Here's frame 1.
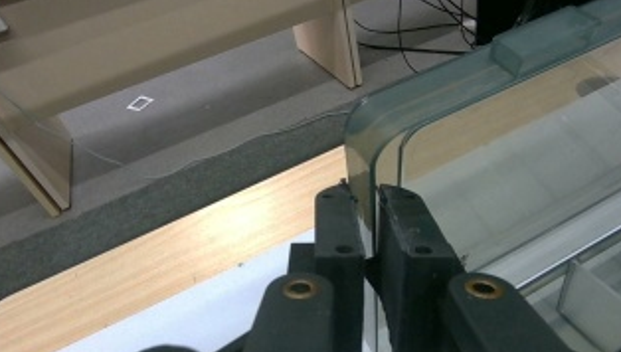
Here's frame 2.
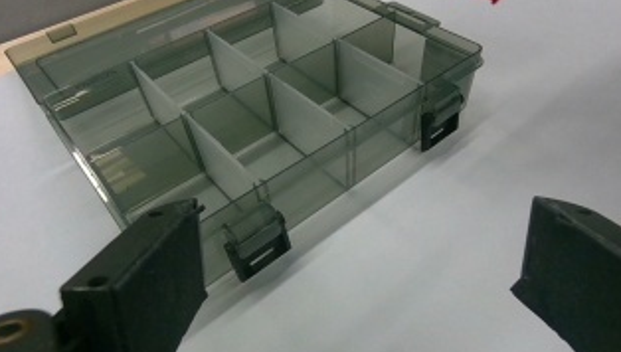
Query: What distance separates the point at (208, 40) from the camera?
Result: 0.259m
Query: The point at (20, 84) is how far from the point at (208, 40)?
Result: 0.153m
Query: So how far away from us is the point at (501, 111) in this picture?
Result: 0.257m
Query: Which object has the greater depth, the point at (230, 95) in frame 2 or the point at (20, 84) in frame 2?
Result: the point at (20, 84) in frame 2
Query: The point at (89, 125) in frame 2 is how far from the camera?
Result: 0.247m
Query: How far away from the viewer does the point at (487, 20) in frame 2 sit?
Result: 0.333m
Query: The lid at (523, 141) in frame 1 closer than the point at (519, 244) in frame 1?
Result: yep
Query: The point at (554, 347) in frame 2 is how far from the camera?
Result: 0.159m
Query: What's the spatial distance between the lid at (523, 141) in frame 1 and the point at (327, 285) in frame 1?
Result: 0.099m
